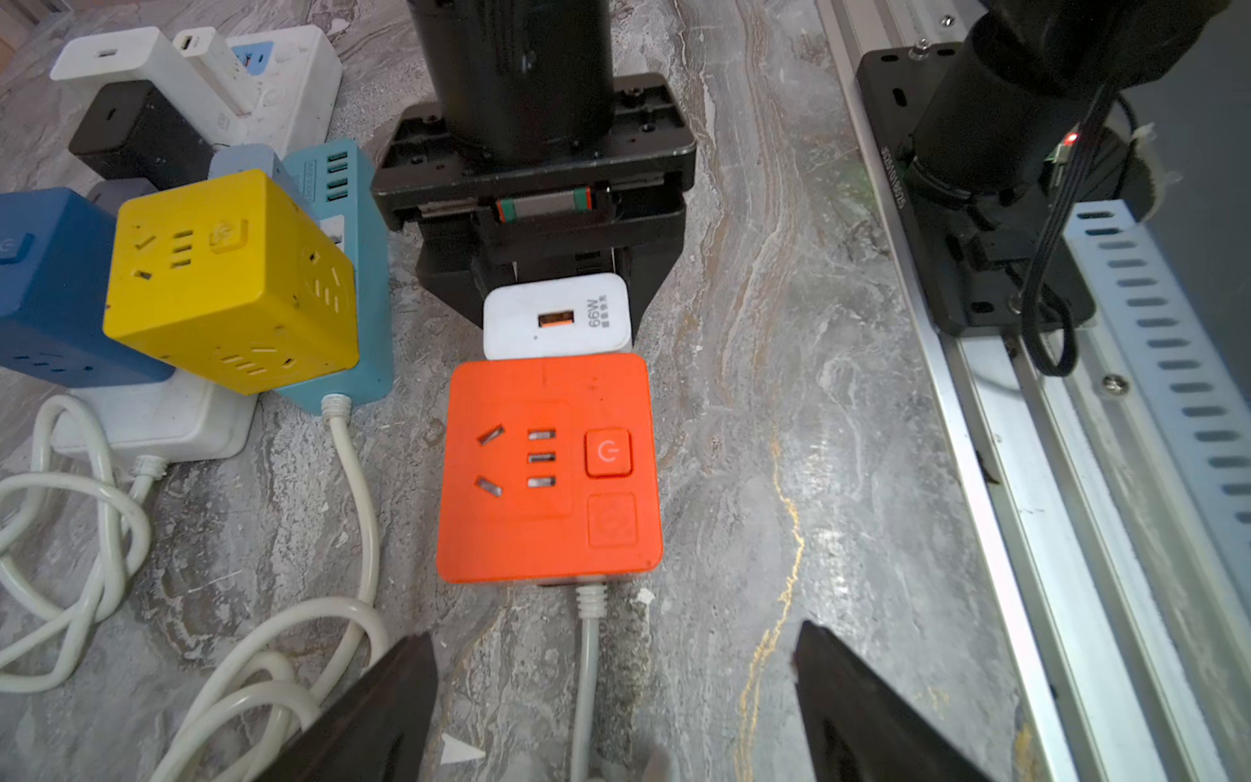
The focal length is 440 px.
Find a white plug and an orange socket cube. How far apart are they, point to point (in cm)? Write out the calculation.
White plug: pixel (567, 316), depth ≈ 15.0 cm
Orange socket cube: pixel (549, 511), depth ≈ 12.8 cm
Difference across the image ≈ 5.7 cm
Depth difference = 15.0 − 12.8 = 2.2 cm
Straight-line distance = √(difference across the image² + depth difference²) = √(5.7² + 2.2²) = 6.1 cm
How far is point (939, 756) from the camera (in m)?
0.06
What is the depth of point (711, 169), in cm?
27.7
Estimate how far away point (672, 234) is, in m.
0.15
